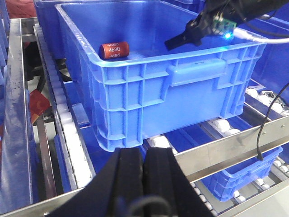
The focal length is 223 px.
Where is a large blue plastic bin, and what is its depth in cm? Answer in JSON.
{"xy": [198, 75], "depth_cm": 35.5}
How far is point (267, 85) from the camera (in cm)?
62.7
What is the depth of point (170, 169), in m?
0.09
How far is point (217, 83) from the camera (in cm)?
40.3
